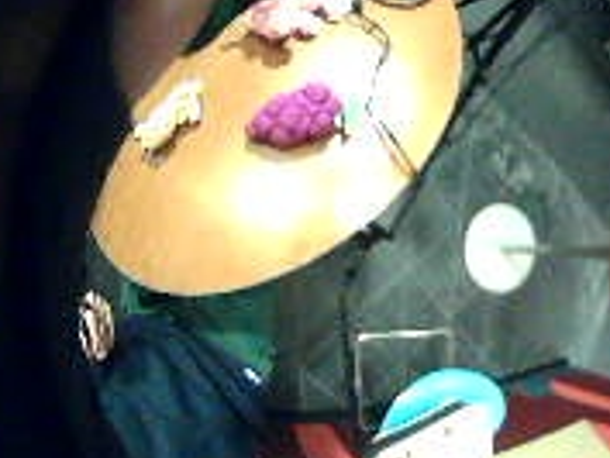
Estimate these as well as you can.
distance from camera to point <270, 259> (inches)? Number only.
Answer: 14.6
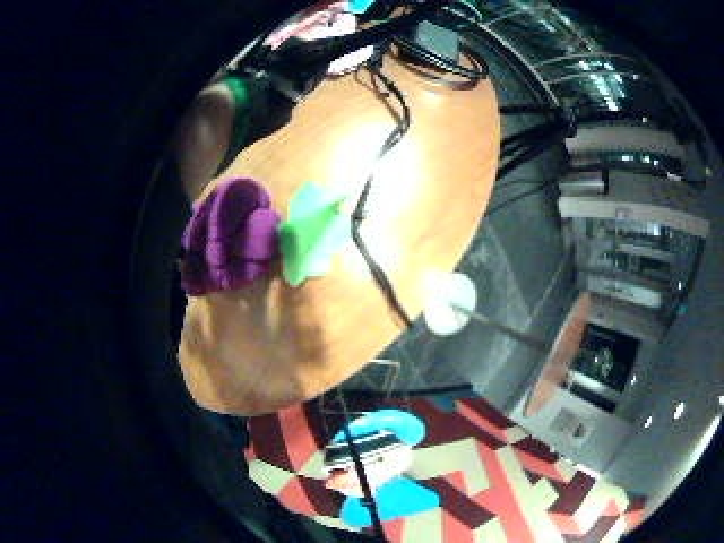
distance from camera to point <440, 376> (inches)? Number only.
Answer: 68.8
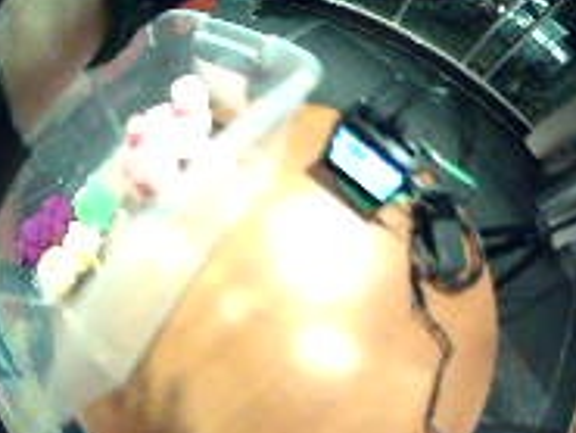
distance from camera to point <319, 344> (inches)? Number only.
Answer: 10.8
